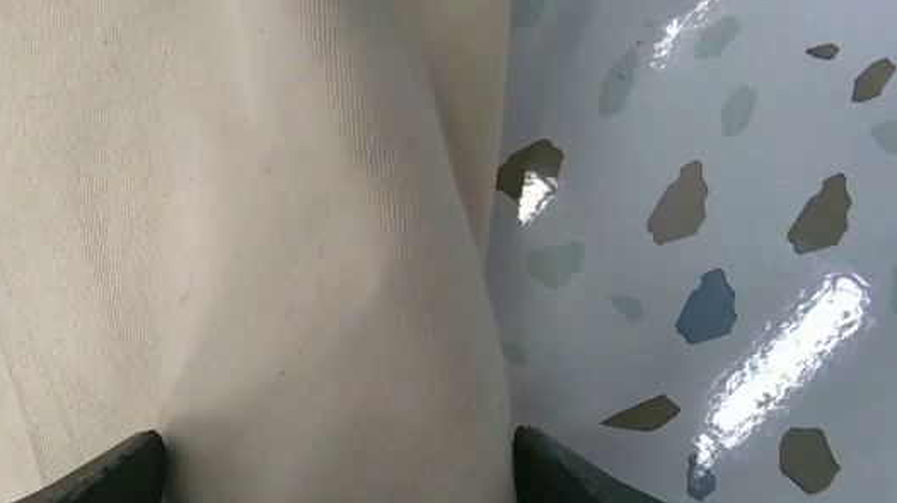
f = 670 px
How far must the fingertips go to be at the fabric located at (x=159, y=169) (centimetres)?
Answer:
7.3 cm
